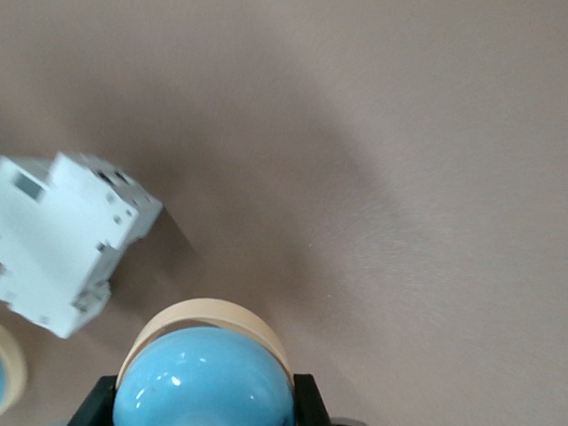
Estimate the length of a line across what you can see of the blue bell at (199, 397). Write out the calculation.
Physical size ≈ 5.4 cm
Opposite edges: (116, 397), (294, 397)
Size in the image = 294 - 116 = 178 px
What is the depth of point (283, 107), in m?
0.195
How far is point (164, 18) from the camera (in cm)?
19.6
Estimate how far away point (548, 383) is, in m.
0.197
